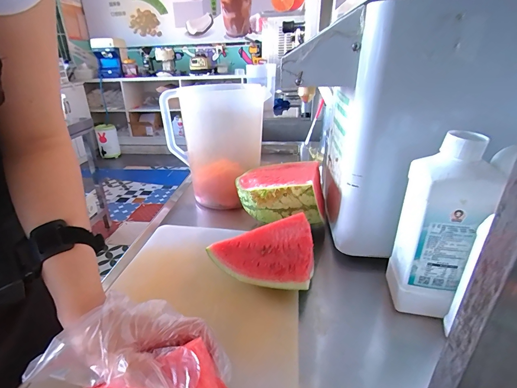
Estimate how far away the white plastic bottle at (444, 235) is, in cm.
36.6
